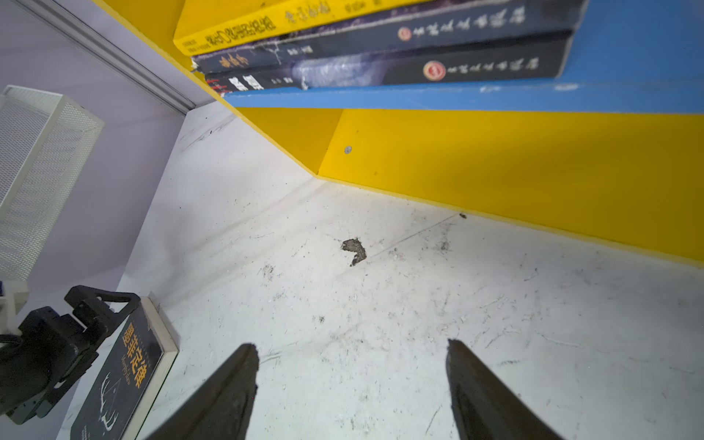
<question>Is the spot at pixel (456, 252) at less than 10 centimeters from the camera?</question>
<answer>No</answer>
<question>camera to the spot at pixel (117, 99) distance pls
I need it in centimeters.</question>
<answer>Depth: 52.9 centimeters.</answer>
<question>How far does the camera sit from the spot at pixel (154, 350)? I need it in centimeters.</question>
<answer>Its depth is about 34.0 centimeters.</answer>
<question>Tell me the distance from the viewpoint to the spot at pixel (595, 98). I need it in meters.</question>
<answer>I'd say 0.075 meters.</answer>
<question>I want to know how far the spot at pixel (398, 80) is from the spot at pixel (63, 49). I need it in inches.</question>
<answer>Roughly 27.6 inches.</answer>
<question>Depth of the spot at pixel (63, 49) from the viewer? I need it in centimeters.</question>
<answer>It's 46.4 centimeters away.</answer>
